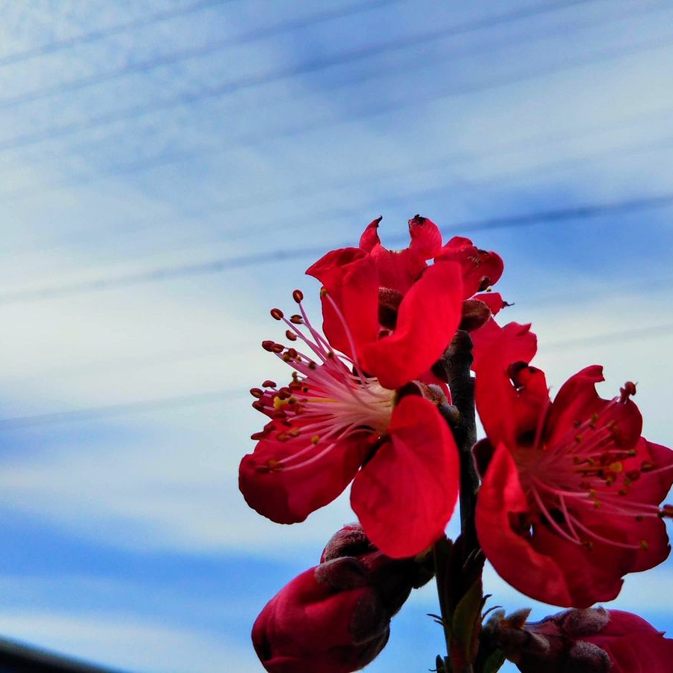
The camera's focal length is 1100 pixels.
Query: Work out how far the red petal at [511, 540] is from the camera's viewpoint.
(1) 3.3 in
(2) 4.6 in
(3) 1.7 in
(4) 2.3 in
Result: (2) 4.6 in
Query: What's the camera's distance to pixel [567, 517]?
(1) 5.1 in
(2) 3.3 in
Result: (1) 5.1 in
Query: I'd like the distance from the camera to the flower center at [321, 392].
(1) 11.0 in
(2) 5.5 in
(3) 21.9 in
(4) 2.8 in
Result: (2) 5.5 in
Query: What's the range from the camera to the brown stem at [464, 429]?
(1) 19.4 in
(2) 10.2 in
(3) 5.3 in
(4) 2.8 in
Result: (3) 5.3 in
Query: Report the depth value at the red flower at [363, 409].
(1) 5.4 in
(2) 8.5 in
Result: (1) 5.4 in
Query: What is the distance between the camera and pixel [286, 421]?
(1) 3.1 in
(2) 5.4 in
Result: (2) 5.4 in
Query: how far is the flower center at [321, 392] from the red petal at [511, 540] in real life
(1) 1.4 in
(2) 0.7 in
Result: (1) 1.4 in
Query: Range to pixel [447, 283]?
(1) 2.3 in
(2) 1.1 in
(3) 0.5 in
(4) 4.9 in
Result: (4) 4.9 in
